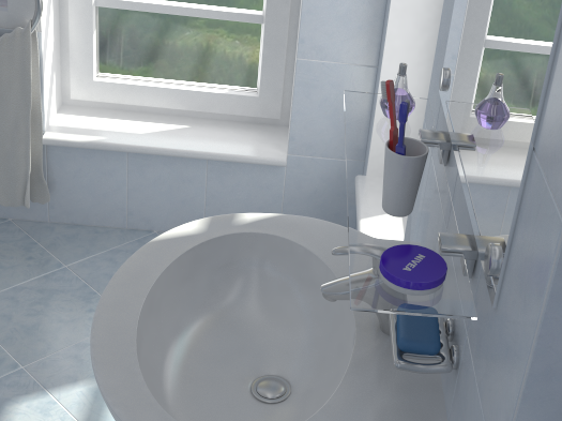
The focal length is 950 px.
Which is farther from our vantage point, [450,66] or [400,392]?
[450,66]

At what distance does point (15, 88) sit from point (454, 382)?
199 centimetres

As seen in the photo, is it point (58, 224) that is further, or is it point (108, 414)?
point (58, 224)

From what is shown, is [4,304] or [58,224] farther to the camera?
[58,224]

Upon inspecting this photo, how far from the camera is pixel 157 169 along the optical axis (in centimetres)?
312

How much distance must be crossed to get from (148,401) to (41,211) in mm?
1990

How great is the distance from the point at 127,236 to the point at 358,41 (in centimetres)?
101

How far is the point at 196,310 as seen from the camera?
1.68 meters

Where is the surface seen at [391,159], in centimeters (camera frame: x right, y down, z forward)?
(14, -7, 123)

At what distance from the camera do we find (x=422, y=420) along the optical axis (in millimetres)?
1330

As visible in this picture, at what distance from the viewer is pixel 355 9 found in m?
2.80

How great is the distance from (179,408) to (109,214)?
179 centimetres

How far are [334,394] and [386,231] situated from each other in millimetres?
273

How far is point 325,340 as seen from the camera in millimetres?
1619

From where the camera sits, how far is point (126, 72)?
3166mm

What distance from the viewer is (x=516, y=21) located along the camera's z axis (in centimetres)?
109

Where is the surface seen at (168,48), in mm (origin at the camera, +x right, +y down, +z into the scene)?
(-363, -526, 3117)

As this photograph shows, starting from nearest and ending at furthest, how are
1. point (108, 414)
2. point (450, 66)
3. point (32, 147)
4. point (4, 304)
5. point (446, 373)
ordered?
point (446, 373), point (450, 66), point (108, 414), point (4, 304), point (32, 147)

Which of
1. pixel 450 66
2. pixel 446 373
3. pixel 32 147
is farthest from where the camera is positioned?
pixel 32 147

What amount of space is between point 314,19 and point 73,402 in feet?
4.15

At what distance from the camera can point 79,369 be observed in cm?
264

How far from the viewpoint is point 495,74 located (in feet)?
3.88

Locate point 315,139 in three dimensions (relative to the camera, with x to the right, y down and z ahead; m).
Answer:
(0.11, -0.23, 3.03)
